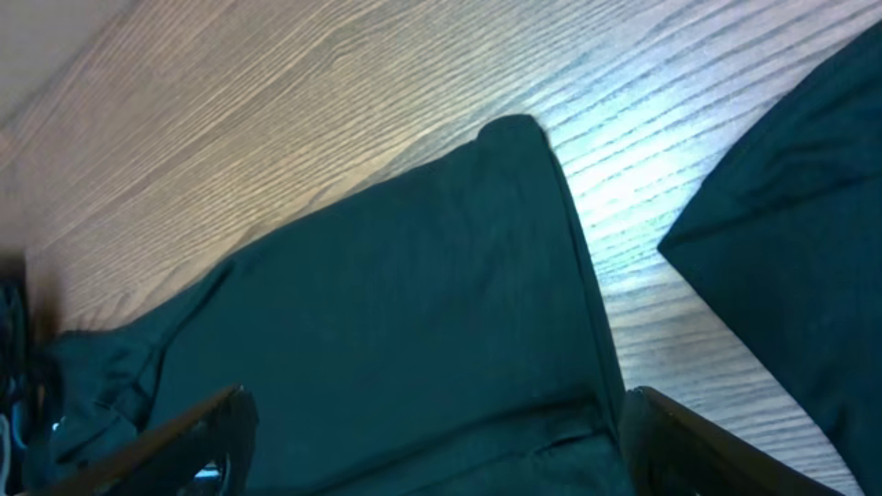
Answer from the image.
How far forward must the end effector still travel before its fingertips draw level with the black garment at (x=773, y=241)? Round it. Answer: About 12 centimeters.
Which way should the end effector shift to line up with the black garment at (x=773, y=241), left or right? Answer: Right.
